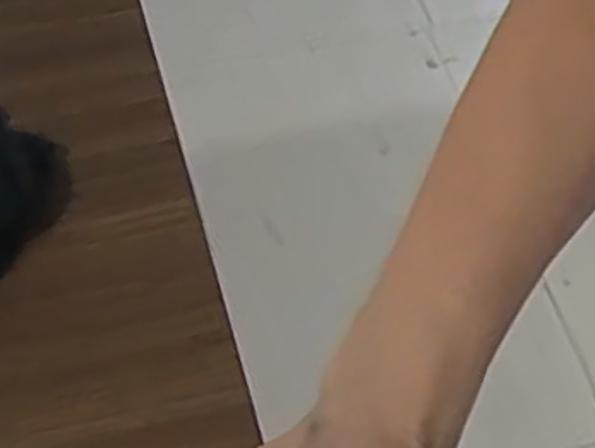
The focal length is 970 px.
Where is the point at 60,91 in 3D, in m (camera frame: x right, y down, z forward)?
(-0.127, -0.071, 0.519)

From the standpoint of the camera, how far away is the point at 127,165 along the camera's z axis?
1.605 feet

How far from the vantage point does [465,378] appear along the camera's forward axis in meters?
0.35

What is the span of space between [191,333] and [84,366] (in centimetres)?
4.9

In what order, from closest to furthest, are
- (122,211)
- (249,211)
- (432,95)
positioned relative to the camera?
(122,211)
(249,211)
(432,95)

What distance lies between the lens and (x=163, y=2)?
6.058 ft

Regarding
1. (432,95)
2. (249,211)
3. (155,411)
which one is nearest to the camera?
(155,411)

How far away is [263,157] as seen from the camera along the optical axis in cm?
152.0

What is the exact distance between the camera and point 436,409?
0.35 m

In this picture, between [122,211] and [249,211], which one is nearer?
[122,211]

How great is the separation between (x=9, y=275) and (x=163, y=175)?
3.56 inches

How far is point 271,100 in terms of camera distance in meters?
1.63

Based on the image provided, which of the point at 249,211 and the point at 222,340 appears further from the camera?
the point at 249,211

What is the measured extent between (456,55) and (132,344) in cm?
139.8

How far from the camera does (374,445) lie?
33.3 cm

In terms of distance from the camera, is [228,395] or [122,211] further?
[122,211]

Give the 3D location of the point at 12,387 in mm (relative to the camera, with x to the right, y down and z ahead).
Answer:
(-123, 70, 416)

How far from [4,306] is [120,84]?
0.482 feet

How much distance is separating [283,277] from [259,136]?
10.82 inches

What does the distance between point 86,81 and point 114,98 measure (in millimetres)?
20

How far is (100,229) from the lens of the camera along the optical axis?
1.533ft

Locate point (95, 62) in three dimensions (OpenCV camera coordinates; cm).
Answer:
(-11.2, -8.9, 53.5)

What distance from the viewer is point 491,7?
5.957 ft
